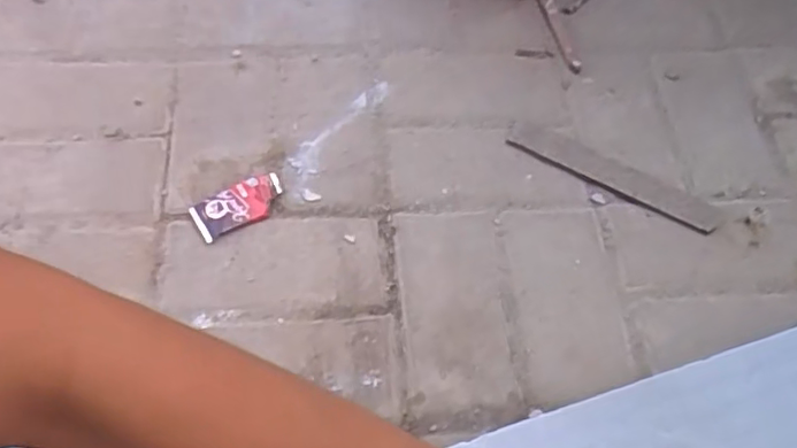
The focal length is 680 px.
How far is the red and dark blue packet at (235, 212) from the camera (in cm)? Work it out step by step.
Opposite edges: (195, 228), (282, 187)
Physical span ≈ 9.2 cm
Span in the image = √((282 − 195)² + (228 − 187)²) = 96 px
Depth = focal length × physical span ÷ span in the image = 680 × 9.2 ÷ 96 = 65.2 cm
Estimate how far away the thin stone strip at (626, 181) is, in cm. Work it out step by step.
Opposite edges: (512, 129), (719, 225)
Physical span ≈ 23.1 cm
Span in the image = √((719 − 512)² + (225 − 129)²) = 228 px
Depth = focal length × physical span ÷ span in the image = 680 × 23.1 ÷ 228 = 68.9 cm
